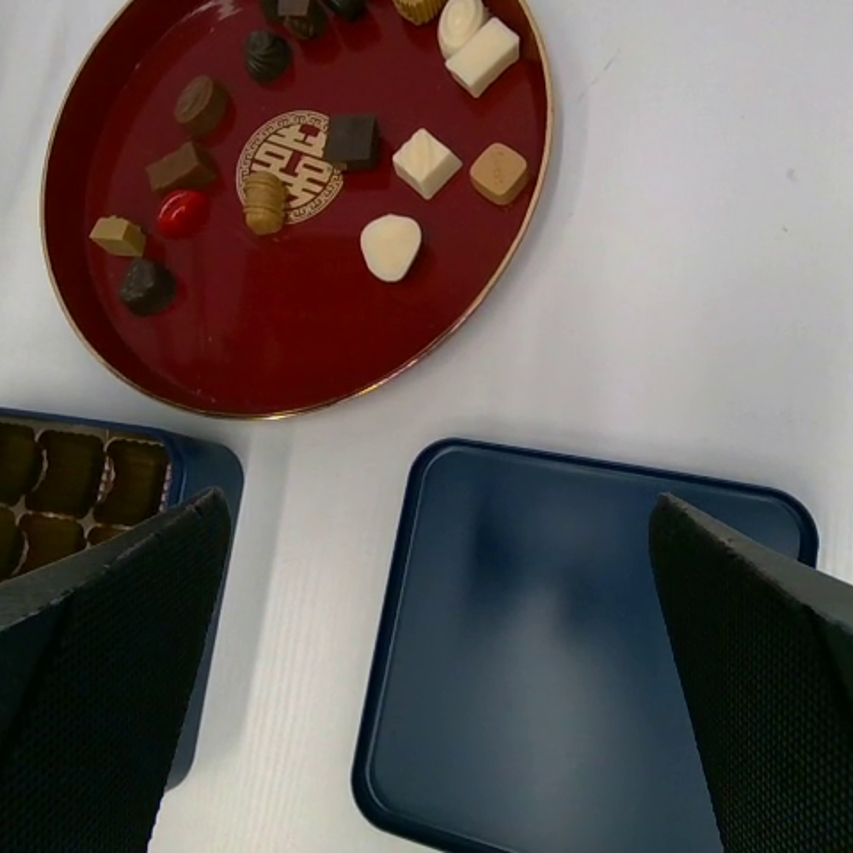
Is the plate located at [288, 336] on the gripper's right or left side?
=> left
The lid located at [571, 658] closer than 50 centimeters to the fingertips? Write 1 for yes and 0 for no.
=> 1
Gripper needs to go left or right to reach the box located at [205, 466]?
=> left
Tell me how much farther the gripper must advance to line up with the box located at [205, 466]. Roughly is fine.
=> roughly 12 centimeters
